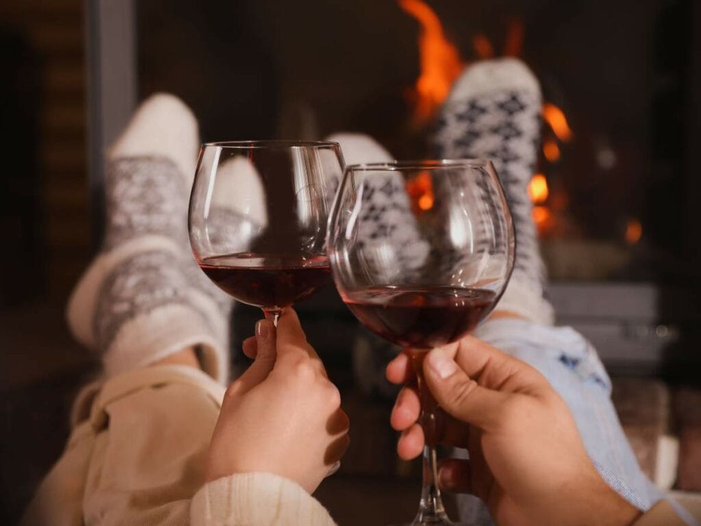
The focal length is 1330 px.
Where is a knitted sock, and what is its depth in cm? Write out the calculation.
Position in the image: (151, 254)
Edges: (147, 363), (153, 96)
Span in the image = √((153 − 147)² + (363 − 96)²) = 267 px
Actual span ≈ 27.5 cm
Distance from the camera = focal length × actual span ÷ span in the image = 1330 × 27.5 ÷ 267 = 137.0 cm
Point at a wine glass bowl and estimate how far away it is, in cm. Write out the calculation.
Position in the image: (421, 248)
Edges: (410, 345), (431, 161)
Span in the image = √((431 − 410)² + (345 − 161)²) = 185 px
Actual span ≈ 10.4 cm
Distance from the camera = focal length × actual span ÷ span in the image = 1330 × 10.4 ÷ 185 = 74.8 cm
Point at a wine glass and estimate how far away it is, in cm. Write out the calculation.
Position in the image: (264, 219)
Edges: (256, 305), (271, 140)
Span in the image = √((271 − 256)² + (305 − 140)²) = 166 px
Actual span ≈ 10.4 cm
Distance from the camera = focal length × actual span ÷ span in the image = 1330 × 10.4 ÷ 166 = 83.3 cm
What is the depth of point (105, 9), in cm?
138.9
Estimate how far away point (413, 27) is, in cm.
135.6
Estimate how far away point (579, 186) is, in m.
1.39
